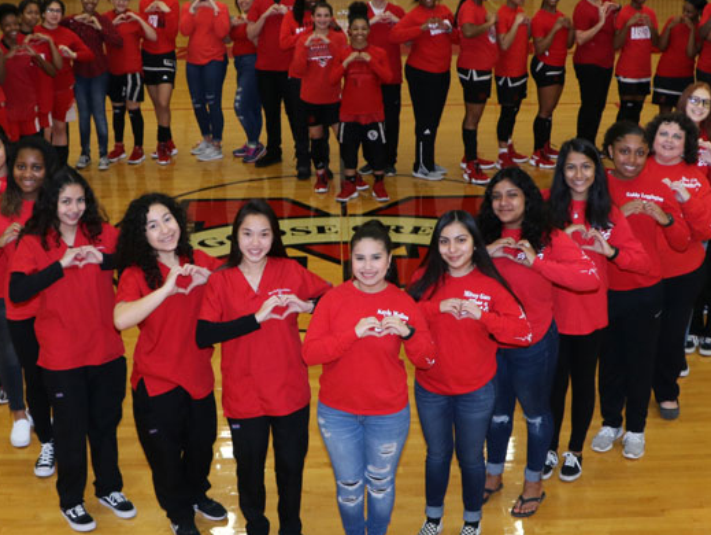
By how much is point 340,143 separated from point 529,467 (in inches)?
188

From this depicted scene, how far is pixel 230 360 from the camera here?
4.68m

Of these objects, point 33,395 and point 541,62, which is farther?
point 541,62

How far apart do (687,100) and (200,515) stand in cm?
331

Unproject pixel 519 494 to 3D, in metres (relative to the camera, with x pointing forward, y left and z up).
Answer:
(5.67, -0.79, -1.09)

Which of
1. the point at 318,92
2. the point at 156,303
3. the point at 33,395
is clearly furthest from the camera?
the point at 318,92

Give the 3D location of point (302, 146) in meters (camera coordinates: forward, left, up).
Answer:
(10.09, 0.47, 1.07)

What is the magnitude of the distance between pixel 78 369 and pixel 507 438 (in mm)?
1935

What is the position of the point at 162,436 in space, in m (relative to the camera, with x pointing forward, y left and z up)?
(4.94, 0.82, -0.72)

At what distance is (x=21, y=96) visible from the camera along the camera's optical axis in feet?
29.3

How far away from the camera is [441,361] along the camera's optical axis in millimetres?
4688

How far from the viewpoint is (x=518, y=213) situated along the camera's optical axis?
4.96m

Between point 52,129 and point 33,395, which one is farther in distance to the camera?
point 52,129

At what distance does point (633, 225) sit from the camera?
18.2ft

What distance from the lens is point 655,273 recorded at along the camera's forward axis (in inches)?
212

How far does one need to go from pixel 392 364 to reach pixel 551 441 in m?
1.32

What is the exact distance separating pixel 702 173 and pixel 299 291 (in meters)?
2.24

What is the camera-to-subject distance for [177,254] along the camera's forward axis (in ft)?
15.8

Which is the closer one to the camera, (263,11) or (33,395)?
(33,395)

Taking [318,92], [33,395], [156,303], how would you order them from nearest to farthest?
1. [156,303]
2. [33,395]
3. [318,92]

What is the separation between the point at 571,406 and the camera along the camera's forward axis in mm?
5656

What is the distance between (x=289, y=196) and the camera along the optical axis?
9721 mm

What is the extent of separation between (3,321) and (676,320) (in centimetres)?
343
